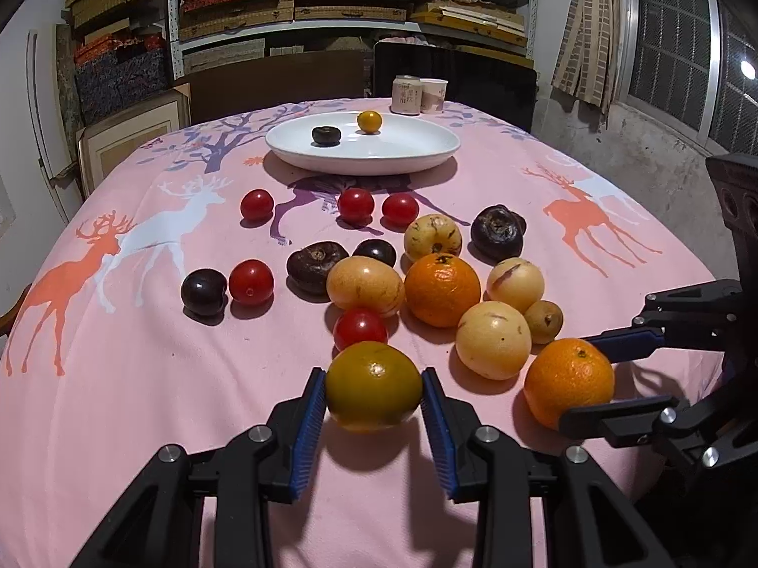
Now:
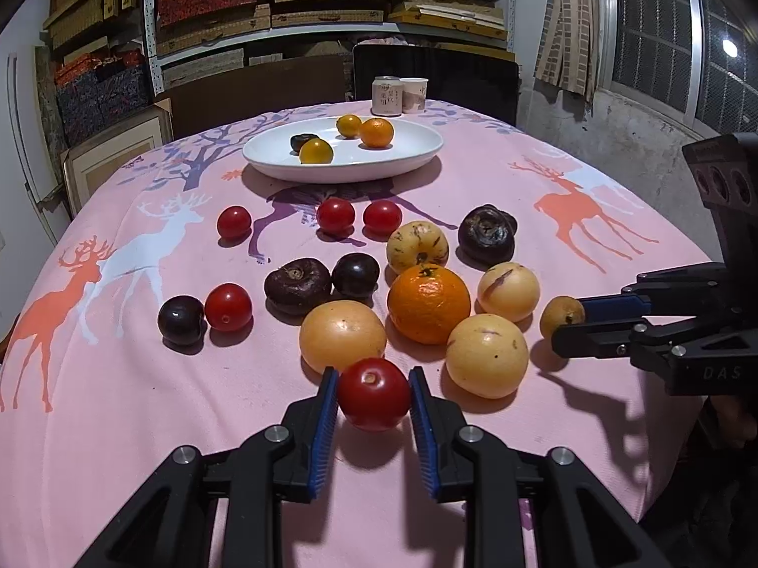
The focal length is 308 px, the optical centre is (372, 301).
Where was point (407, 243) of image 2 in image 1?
[424, 233]
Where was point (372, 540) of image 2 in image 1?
[380, 504]
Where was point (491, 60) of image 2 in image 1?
[509, 65]
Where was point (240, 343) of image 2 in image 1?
[260, 316]
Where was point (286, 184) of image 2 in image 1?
[307, 173]
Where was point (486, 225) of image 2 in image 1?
[498, 223]
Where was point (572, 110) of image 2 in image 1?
[587, 121]
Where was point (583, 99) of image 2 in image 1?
[598, 111]
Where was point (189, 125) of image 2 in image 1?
[207, 111]
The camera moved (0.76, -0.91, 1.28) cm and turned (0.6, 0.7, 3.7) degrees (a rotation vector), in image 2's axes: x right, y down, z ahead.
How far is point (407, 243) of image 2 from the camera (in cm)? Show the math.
In image 1: (424, 233)
Lens distortion: small
Without the rotation = (424, 233) rotated by (-0.6, -0.7, -3.7) degrees = (416, 233)
Shift in y = 233 - 243 = -10 px
Pixels from centre = 233 - 301 = -68 px
Depth = (focal length * move down - pixels from centre * move ahead) / shift = (308 * (-0.91) - (-68) * 1.28) / (-10) = (-280.28 - (-87.04)) / (-10) = -193.24 / (-10) = 19.3 cm
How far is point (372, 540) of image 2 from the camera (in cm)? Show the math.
In image 1: (380, 504)
Lens distortion: too large to triangulate
Depth ~ 9.5 cm
